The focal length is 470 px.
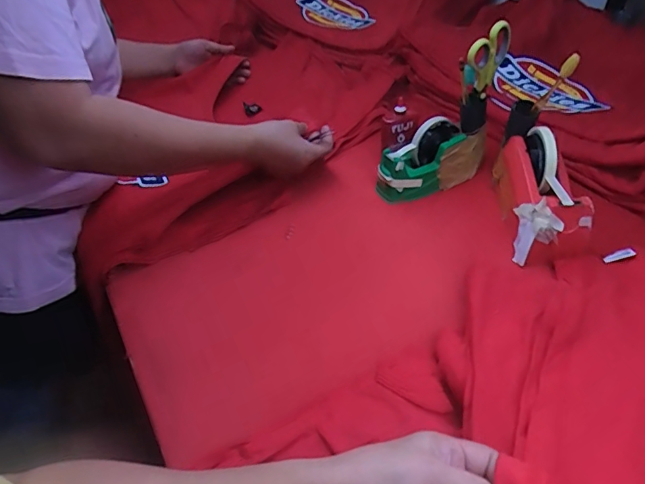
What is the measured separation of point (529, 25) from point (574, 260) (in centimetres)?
63.9

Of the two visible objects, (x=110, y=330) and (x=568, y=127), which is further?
(x=110, y=330)

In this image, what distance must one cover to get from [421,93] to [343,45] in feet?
0.924

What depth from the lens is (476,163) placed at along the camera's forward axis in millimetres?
755

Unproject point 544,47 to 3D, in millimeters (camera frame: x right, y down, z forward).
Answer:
(446, -392, 942)

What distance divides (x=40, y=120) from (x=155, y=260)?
22.9cm

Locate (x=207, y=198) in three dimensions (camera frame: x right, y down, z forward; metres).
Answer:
(-0.171, -0.064, 0.698)

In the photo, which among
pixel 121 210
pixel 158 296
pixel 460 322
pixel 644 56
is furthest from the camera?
pixel 644 56

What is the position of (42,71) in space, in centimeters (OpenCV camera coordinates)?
(-28.7, -17.5, 48.1)

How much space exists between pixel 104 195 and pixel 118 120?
23.6 cm

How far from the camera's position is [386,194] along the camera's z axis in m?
0.721

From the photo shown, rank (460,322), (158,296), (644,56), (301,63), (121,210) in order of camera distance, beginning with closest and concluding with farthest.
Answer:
(460,322), (158,296), (121,210), (644,56), (301,63)

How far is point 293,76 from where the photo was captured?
1.112 meters

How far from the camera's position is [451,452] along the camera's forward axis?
0.302 metres

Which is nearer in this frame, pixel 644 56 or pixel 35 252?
pixel 35 252

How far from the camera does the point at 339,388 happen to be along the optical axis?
50.1 cm

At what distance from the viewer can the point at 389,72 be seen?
37.67 inches

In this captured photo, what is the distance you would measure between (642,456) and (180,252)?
574mm

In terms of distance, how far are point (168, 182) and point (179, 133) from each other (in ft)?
0.593

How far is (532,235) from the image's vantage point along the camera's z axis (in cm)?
59.3

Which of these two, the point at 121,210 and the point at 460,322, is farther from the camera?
the point at 121,210

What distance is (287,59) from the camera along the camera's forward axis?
43.18 inches

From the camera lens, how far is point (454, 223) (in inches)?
26.85
